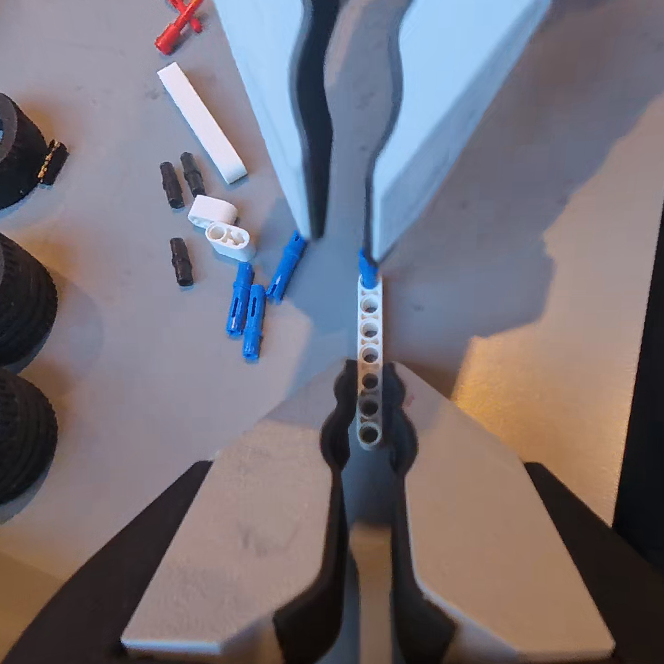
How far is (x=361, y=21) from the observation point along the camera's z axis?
0.211 m

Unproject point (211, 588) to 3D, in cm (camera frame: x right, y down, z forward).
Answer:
(-1.7, 3.7, 6.8)

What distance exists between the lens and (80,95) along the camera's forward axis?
0.218 m

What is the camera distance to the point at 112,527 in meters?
0.149

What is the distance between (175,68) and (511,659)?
21.6 centimetres

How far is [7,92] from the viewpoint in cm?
22.4

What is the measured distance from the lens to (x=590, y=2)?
19.8 centimetres

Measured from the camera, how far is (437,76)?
0.103 m

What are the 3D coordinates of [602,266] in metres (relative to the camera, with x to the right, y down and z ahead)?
(0.087, -0.019, 0.157)

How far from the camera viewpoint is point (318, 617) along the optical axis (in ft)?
0.215

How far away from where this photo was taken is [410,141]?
110mm

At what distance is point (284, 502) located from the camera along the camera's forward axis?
83 mm

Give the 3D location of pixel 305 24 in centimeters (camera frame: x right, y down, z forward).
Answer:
(-0.4, -5.6, 10.7)

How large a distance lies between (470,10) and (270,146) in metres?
0.052
